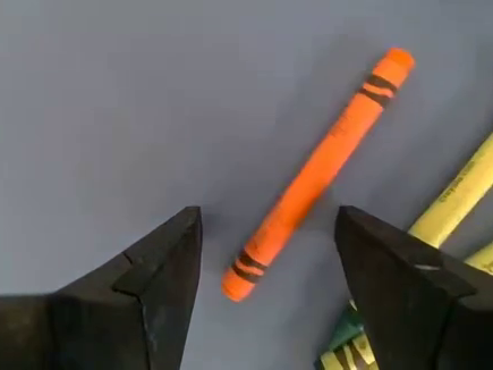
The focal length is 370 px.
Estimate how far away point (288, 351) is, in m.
0.111
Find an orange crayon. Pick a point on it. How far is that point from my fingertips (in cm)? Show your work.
Where the fingertips would meet: pixel (272, 227), depth ≈ 10.9 cm
Orange crayon: pixel (360, 114), depth ≈ 10.1 cm
Ahead = object depth − fingertip depth = 10.1 − 10.9 = -0.8 cm
Right of the fingertips ≈ 2.4 cm
Down from the fingertips ≈ -3.2 cm
Total distance = √(ahead² + right² + down²) = √((-0.8)² + 2.4² + (-3.2)²) = 4.1 cm
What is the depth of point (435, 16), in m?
0.102
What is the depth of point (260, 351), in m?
0.111
